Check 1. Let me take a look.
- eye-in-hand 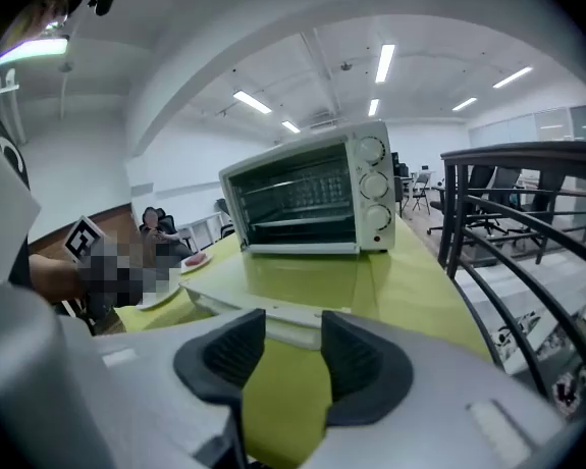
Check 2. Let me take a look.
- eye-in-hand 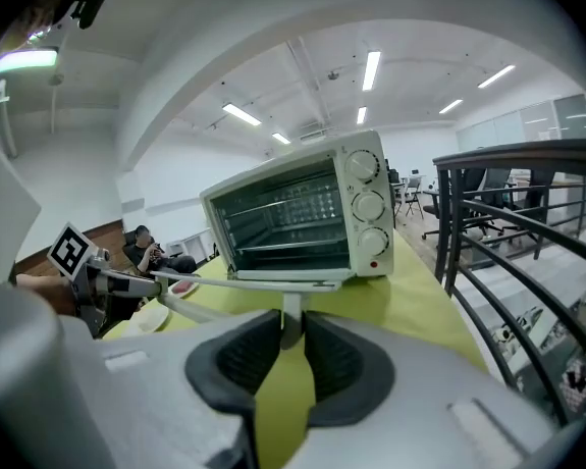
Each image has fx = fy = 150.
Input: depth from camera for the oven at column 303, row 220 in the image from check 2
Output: The camera is 0.56 metres from the oven at column 303, row 220 in the image from check 2.
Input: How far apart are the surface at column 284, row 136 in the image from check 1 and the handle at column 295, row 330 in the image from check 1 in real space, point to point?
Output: 6.84 metres
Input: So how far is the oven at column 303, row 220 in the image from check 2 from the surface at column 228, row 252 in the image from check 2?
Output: Close to 0.28 metres.
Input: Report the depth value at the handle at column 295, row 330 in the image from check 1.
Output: I'd estimate 0.18 metres.
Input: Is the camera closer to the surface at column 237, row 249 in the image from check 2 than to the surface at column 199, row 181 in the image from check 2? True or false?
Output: True.
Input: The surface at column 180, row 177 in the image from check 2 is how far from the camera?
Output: 2.76 metres from the camera.
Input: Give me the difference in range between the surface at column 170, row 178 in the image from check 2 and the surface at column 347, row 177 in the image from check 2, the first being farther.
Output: 2.31 metres more distance.
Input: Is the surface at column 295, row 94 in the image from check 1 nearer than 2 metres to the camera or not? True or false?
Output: False.
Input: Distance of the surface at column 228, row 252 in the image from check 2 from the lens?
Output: 0.41 metres or so.
